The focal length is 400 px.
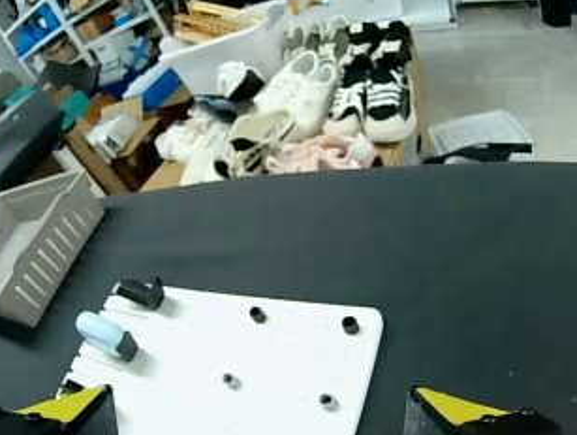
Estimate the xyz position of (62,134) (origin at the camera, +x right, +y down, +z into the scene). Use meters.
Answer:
(-0.917, -0.357, 1.418)

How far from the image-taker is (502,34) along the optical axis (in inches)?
83.14

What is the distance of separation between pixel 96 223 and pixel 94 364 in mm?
272

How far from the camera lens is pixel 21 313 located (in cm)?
42.1

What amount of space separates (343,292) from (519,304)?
0.474 feet

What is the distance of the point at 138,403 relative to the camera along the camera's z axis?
29.8cm

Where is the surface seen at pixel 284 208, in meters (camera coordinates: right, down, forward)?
(-0.004, -0.010, 0.424)

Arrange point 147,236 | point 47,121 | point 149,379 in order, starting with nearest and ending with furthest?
point 149,379 < point 147,236 < point 47,121

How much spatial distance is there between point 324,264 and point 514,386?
192 millimetres

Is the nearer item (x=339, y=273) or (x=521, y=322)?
(x=521, y=322)

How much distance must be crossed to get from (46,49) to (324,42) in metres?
4.069

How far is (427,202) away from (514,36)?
2.451 meters

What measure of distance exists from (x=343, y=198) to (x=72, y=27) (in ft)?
13.606

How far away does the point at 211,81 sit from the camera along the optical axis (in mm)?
1253

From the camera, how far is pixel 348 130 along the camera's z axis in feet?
2.837

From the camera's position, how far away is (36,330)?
1.423 ft

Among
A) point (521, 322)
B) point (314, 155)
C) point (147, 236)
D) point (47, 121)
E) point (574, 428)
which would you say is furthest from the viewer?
point (47, 121)

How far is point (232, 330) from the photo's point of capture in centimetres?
32.3

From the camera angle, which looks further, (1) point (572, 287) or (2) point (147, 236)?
(2) point (147, 236)

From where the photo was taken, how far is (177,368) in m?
0.313

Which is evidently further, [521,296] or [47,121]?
[47,121]

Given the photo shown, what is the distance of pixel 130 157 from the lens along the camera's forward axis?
5.859 ft

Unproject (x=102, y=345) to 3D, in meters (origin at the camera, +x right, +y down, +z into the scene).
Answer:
(-0.166, 0.113, 0.313)
